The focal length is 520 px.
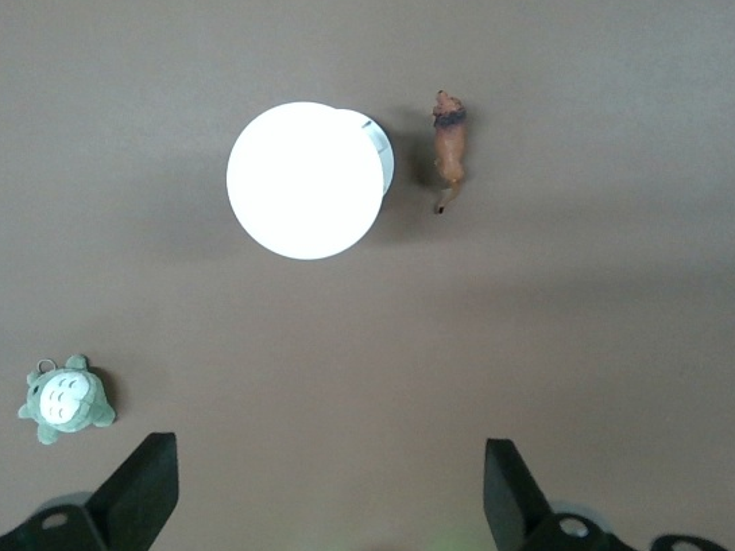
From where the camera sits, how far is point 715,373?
638 millimetres

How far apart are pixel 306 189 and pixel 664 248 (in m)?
0.45

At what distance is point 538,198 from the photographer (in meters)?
0.60

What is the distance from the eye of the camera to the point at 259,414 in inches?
26.70

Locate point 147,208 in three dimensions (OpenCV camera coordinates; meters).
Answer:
(-0.264, -0.081, 0.625)

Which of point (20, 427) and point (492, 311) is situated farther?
point (20, 427)

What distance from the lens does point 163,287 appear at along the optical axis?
25.44 inches

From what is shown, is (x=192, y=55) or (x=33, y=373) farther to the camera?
(x=33, y=373)

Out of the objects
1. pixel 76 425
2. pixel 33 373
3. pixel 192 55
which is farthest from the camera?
pixel 33 373

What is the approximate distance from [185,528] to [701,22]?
0.89 metres

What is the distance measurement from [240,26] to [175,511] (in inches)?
24.88

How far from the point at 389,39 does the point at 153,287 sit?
407 millimetres

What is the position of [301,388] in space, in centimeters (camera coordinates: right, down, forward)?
(-8.4, 14.4, 66.7)

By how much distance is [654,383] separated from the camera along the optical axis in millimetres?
644

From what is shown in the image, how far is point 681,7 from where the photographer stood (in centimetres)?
54.9

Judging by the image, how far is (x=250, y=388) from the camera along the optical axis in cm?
67.1

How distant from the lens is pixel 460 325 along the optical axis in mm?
639

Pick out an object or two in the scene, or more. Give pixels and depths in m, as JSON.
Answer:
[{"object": "grey-green plush", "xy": [66, 400], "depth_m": 0.618}, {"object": "larger white disc", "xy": [304, 181], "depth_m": 0.386}]
